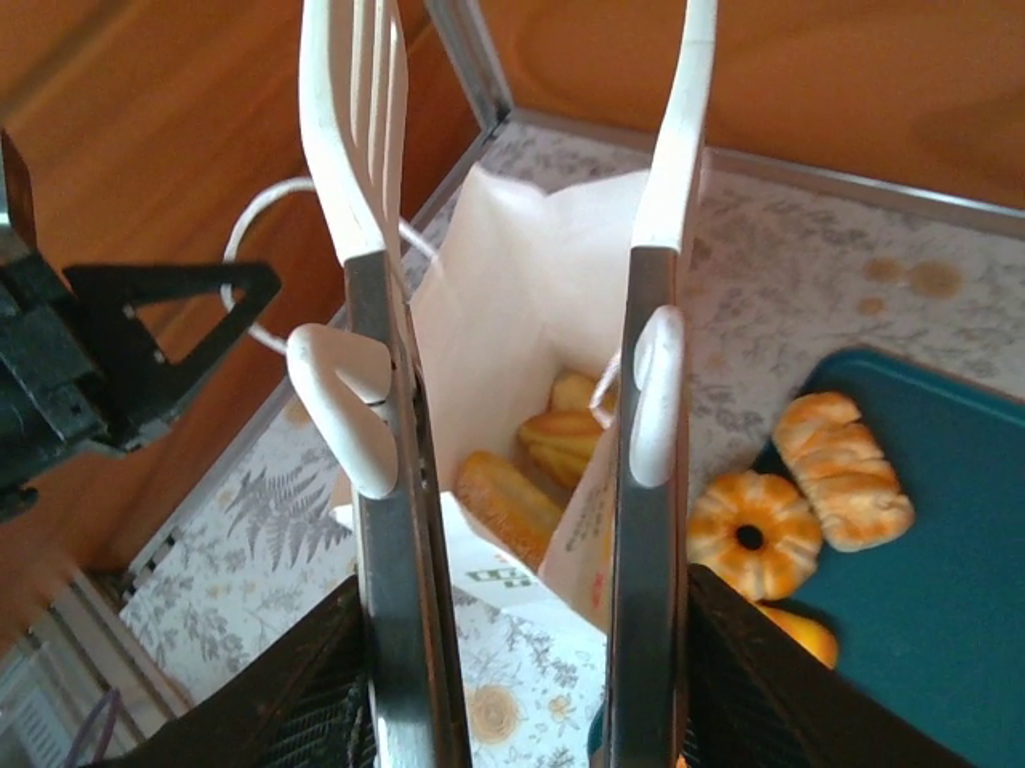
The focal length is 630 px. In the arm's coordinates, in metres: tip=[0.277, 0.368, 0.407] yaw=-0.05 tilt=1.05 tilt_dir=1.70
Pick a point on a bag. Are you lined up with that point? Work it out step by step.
Bag: pixel (516, 500)
Where the gripper would land, going straight down: (707, 728)
Error right in the image ~ -0.082 m
Error up in the image ~ 0.116 m
Image right, in the arm's axes = (cos(yaw), sin(yaw)) = (cos(-0.05), sin(-0.05)) = (0.999, -0.050)
Image up, in the arm's axes = (-sin(yaw), cos(yaw)) = (0.050, 0.999)
Move = error right * image right + error up * image up = -0.082 * (0.999, -0.050) + 0.116 * (0.050, 0.999) = (-0.076, 0.120) m
Goal = tip + move = (0.277, 0.368) + (-0.076, 0.120) = (0.201, 0.488) m
Distance to move = sqrt((-0.076)**2 + 0.120**2) = 0.142 m
Lined up (within 0.02 m)? 0.142 >= 0.02, so no
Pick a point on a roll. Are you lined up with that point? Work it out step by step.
Roll: pixel (844, 469)
Where the gripper would land, going straight down: (707, 728)
Error right in the image ~ 0.118 m
Error up in the image ~ 0.147 m
Image right, in the arm's axes = (cos(yaw), sin(yaw)) = (cos(-0.05), sin(-0.05)) = (0.999, -0.050)
Image up, in the arm's axes = (-sin(yaw), cos(yaw)) = (0.050, 0.999)
Move = error right * image right + error up * image up = 0.118 * (0.999, -0.050) + 0.147 * (0.050, 0.999) = (0.125, 0.141) m
Goal = tip + move = (0.277, 0.368) + (0.125, 0.141) = (0.402, 0.509) m
Distance to move = sqrt(0.125**2 + 0.141**2) = 0.188 m
Lined up (within 0.02 m)? 0.188 >= 0.02, so no
